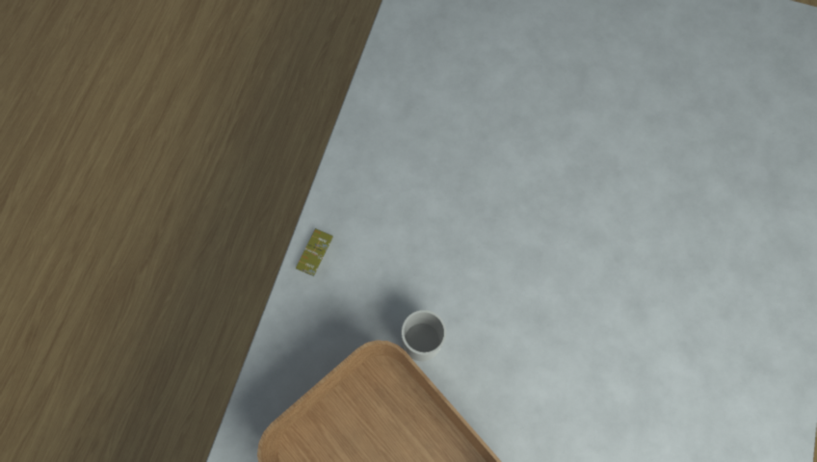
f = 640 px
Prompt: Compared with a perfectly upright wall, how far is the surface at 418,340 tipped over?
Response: approximately 90 degrees

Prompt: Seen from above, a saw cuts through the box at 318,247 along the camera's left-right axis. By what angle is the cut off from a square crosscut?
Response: approximately 20 degrees

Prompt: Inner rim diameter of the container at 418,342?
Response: approximately 63 millimeters

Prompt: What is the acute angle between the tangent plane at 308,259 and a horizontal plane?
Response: approximately 0 degrees

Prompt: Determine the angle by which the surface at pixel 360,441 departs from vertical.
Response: approximately 90 degrees

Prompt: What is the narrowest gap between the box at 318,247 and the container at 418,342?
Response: approximately 187 millimeters

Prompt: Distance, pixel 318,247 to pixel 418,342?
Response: approximately 242 millimeters

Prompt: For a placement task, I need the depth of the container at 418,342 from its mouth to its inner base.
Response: approximately 92 millimeters

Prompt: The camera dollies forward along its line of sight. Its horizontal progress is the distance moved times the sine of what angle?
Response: approximately 18 degrees

